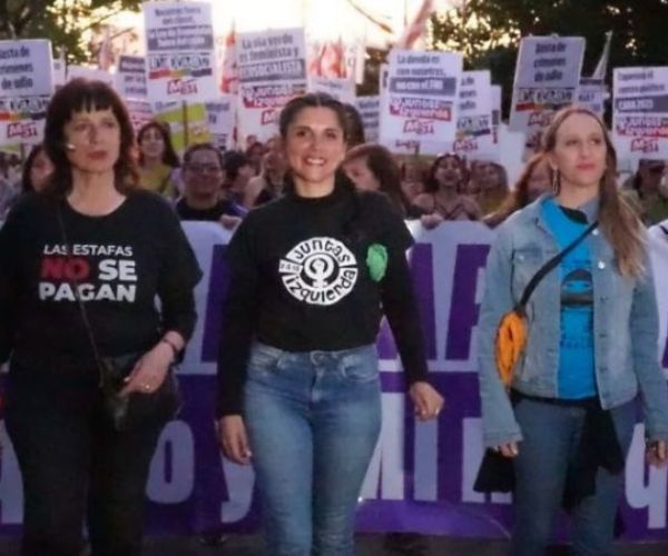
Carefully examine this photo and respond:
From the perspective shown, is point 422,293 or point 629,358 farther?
point 422,293

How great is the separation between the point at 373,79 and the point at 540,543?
52.4 meters

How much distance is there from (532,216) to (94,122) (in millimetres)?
1343

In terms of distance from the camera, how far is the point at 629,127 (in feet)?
43.2

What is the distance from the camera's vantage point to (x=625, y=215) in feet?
16.4

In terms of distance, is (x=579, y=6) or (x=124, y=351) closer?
(x=124, y=351)

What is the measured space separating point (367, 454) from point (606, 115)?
2734 centimetres

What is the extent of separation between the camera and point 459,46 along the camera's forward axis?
144 feet

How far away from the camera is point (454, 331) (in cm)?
662

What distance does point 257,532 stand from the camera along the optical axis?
669cm

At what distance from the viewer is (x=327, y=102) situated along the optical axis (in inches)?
192

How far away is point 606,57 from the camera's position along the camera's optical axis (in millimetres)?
18594

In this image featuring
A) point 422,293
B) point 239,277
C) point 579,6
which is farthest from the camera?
point 579,6

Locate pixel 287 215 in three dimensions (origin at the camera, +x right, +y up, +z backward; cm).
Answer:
(-13, 18, -478)

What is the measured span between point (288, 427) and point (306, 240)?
535 millimetres

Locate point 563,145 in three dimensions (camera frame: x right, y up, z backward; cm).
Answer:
(69, 40, -500)

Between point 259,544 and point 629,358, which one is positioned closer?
point 629,358

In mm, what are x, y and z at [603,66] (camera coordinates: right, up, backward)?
(2913, 2288, -17891)

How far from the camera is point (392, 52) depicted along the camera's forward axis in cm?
1293

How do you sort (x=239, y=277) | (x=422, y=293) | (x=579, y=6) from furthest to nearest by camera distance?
(x=579, y=6) → (x=422, y=293) → (x=239, y=277)

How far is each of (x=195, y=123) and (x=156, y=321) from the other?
28.9 ft

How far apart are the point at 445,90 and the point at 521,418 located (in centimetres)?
782

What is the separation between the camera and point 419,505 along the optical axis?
670 centimetres
